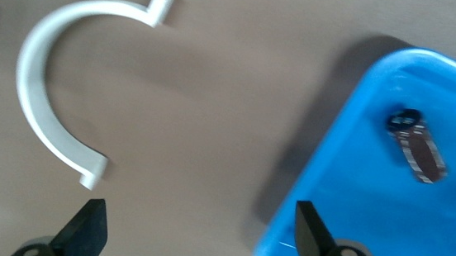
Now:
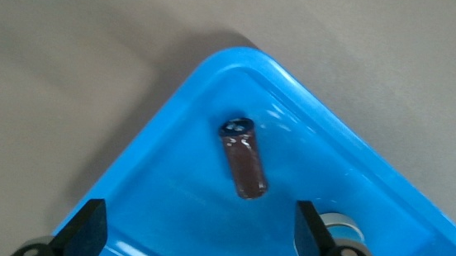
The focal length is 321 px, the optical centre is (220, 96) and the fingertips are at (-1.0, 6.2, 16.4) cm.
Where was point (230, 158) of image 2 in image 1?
[404, 149]
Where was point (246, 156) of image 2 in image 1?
[421, 145]
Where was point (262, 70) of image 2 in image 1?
[422, 63]
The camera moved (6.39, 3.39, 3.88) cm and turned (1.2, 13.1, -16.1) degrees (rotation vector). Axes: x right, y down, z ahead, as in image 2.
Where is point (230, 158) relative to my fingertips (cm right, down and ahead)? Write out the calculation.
Same point in image 1: (404, 149)
Lens distortion: small
Corrected for the turn = (404, 149) rotated by (-1.2, -13.1, 16.1) degrees = (298, 186)
Parallax in x = 298 - 230 = 68 px
Pixels from centre = 298 - 220 = 78 px
Depth = (focal length · move right - pixels from centre · move ahead) / parallax = (321 · 6.39 - 78 · 3.88) / 68 = (2051.19 - 302.64) / 68 = 1748.55 / 68 = 25.7 cm
Right of the camera = (x - centre x) · depth / focal length = (230 - 220) · 25.7 / 321 = 0.8 cm
Down from the camera = (y - centre y) · depth / focal length = (158 - 96) · 25.7 / 321 = 5.0 cm
From the fingertips = (right, down, depth) - fingertips = (0.8, 5.0, 25.7) - (-1.0, 6.2, 16.4) = (1.8, -1.2, 9.3) cm
Would the fingertips close on that exact spot? no
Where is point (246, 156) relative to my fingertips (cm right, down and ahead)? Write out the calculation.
Same point in image 1: (421, 145)
Lens distortion: small
Corrected for the turn = (421, 145) rotated by (-1.2, -13.1, 16.1) degrees = (312, 186)
Parallax in x = 312 - 246 = 66 px
Pixels from centre = 312 - 220 = 92 px
Depth = (focal length · move right - pixels from centre · move ahead) / parallax = (321 · 6.39 - 92 · 3.88) / 66 = (2051.19 - 356.96) / 66 = 1694.23 / 66 = 25.7 cm
Right of the camera = (x - centre x) · depth / focal length = (246 - 220) · 25.7 / 321 = 2.1 cm
Down from the camera = (y - centre y) · depth / focal length = (156 - 96) · 25.7 / 321 = 4.8 cm
From the fingertips = (right, down, depth) - fingertips = (2.1, 4.8, 25.7) - (-1.0, 6.2, 16.4) = (3.1, -1.4, 9.3) cm
Would the fingertips close on that exact spot? no
